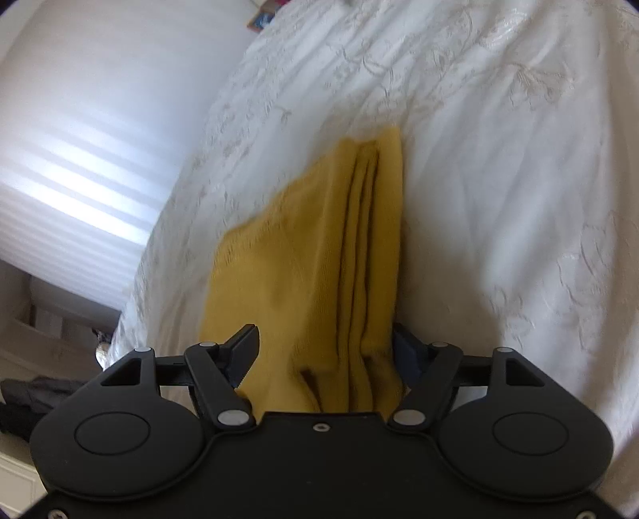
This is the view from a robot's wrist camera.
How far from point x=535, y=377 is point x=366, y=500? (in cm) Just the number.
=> 6.2
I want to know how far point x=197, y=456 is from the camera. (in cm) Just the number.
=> 4.3
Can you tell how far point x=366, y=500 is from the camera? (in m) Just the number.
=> 0.036
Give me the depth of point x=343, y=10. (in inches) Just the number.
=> 13.7
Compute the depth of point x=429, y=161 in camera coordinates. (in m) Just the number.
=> 0.176
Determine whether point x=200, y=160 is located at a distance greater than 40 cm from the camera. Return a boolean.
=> true
